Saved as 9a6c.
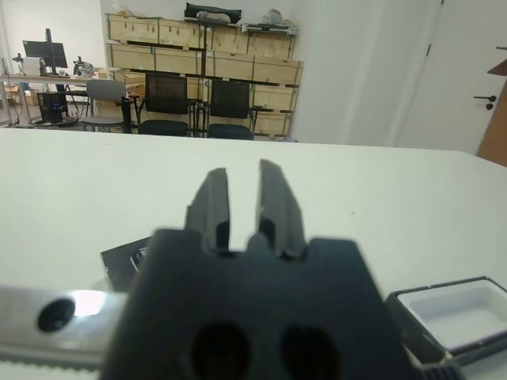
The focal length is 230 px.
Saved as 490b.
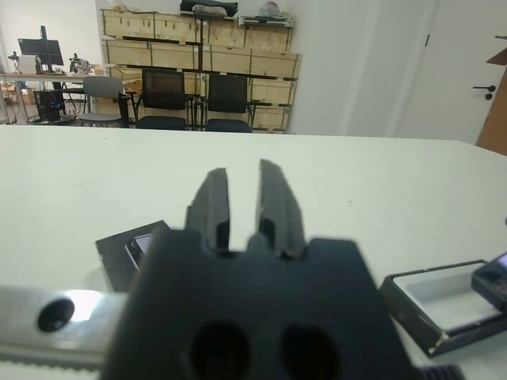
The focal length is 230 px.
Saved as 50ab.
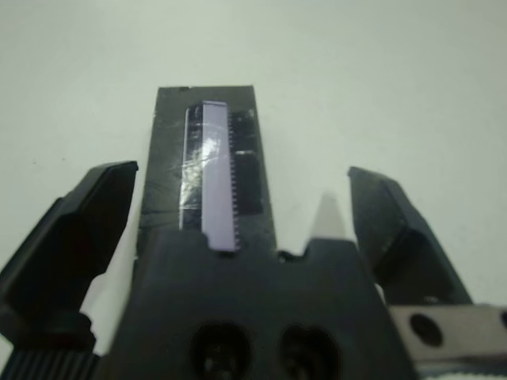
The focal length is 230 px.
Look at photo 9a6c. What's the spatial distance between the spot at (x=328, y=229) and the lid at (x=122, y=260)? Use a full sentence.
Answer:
A string stretched from the spot at (x=328, y=229) to the lid at (x=122, y=260) would measure 23.9cm.
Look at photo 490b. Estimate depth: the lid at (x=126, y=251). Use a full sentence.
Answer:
By my estimate, the lid at (x=126, y=251) is 19.0cm from the camera.
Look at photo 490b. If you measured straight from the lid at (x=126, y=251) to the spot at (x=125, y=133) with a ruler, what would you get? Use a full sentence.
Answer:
In the real scene, the lid at (x=126, y=251) and the spot at (x=125, y=133) are separated by 47.2cm, point to point.
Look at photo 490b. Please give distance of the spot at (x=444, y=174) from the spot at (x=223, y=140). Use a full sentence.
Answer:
The distance of the spot at (x=444, y=174) from the spot at (x=223, y=140) is about 48.7cm.
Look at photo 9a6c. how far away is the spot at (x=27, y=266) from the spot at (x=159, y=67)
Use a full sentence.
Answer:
The straight-line distance between the spot at (x=159, y=67) and the spot at (x=27, y=266) is 263.5cm.
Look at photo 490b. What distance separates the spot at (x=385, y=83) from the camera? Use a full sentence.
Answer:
In camera coordinates, the spot at (x=385, y=83) has a depth of 202.6cm.
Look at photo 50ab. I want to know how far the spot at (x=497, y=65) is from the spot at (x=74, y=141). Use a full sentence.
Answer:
The real-world distance between the spot at (x=497, y=65) and the spot at (x=74, y=141) is approximately 38.8cm.
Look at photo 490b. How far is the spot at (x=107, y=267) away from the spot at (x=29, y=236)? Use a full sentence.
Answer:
The actual distance between the spot at (x=107, y=267) and the spot at (x=29, y=236) is close to 12.8cm.
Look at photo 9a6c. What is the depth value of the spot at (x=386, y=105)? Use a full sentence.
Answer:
From the lens, the spot at (x=386, y=105) is about 205.4cm away.
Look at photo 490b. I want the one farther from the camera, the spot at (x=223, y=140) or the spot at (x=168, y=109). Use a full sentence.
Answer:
Of the spot at (x=223, y=140) and the spot at (x=168, y=109), the more remote from the camera is the spot at (x=168, y=109).
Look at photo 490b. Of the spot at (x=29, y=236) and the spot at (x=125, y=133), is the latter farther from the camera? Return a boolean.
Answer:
true
